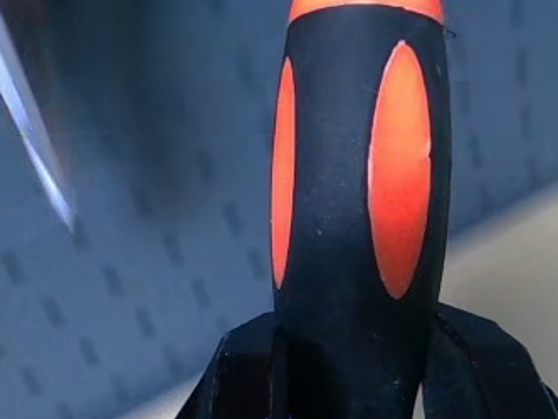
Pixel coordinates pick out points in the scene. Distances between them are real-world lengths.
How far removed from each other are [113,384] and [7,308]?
0.06 metres

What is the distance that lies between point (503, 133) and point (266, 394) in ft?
0.78

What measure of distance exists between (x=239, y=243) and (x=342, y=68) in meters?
0.19

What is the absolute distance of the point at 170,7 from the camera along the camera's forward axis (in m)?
0.21

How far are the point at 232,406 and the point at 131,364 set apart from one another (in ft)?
0.74

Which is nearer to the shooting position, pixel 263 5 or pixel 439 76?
pixel 439 76

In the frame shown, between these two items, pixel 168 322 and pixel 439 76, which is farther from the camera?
pixel 168 322

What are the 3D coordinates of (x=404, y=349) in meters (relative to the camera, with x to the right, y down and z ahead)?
(0.016, 0.019, 0.086)

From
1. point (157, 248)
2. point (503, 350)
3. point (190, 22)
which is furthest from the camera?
point (157, 248)

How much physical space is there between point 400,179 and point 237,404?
35 mm

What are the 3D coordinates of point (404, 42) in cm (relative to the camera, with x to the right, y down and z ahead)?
(1.6, -2.1, 8.6)

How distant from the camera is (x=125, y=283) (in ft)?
0.86

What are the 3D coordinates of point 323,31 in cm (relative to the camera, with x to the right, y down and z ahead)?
(0.6, -2.3, 8.9)

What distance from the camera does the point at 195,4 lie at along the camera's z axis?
8.33 inches

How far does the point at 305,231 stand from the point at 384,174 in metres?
0.01

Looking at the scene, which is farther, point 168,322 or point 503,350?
point 168,322

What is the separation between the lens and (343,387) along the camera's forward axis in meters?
0.09

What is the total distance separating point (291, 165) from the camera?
9.1 cm

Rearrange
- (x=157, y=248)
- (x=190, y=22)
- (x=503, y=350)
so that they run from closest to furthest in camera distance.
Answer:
(x=503, y=350)
(x=190, y=22)
(x=157, y=248)

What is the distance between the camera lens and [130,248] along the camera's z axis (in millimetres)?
255

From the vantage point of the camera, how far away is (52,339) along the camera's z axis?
0.27 m

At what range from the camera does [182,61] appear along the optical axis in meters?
0.22

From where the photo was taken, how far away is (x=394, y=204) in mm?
85
